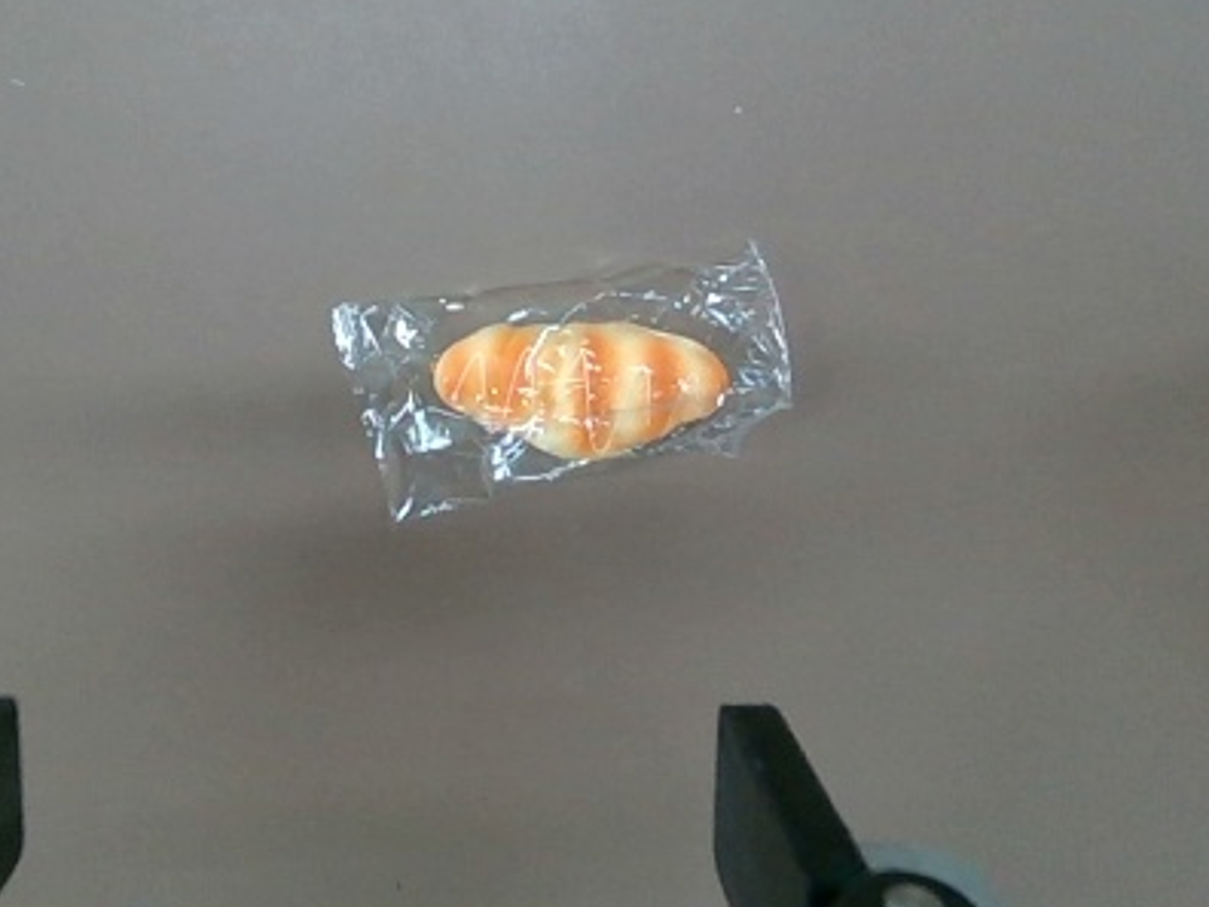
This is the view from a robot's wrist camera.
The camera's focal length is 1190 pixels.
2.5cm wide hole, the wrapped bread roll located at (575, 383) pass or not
no

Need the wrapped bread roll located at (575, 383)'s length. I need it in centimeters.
13.1

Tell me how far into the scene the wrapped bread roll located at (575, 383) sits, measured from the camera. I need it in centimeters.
52.3

